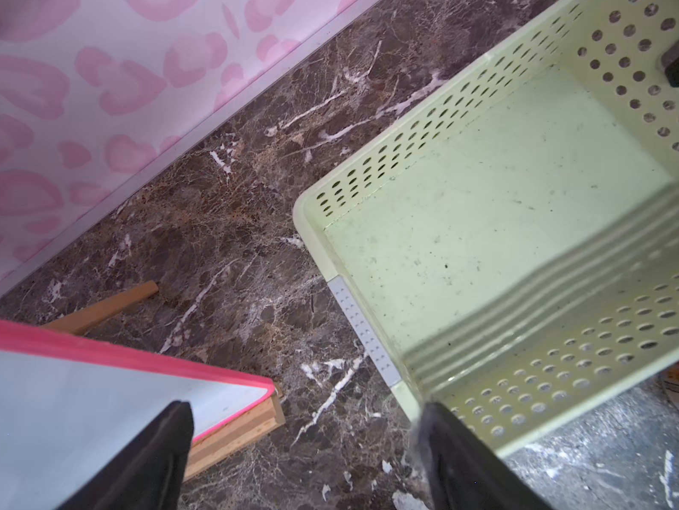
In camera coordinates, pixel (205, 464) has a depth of 22.4 cm.
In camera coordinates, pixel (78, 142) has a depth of 28.4 cm.
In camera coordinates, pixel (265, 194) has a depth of 32.1 cm.
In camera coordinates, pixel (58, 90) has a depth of 24.2 cm.
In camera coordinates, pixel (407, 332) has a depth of 28.2 cm.
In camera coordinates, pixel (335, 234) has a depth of 30.0 cm.
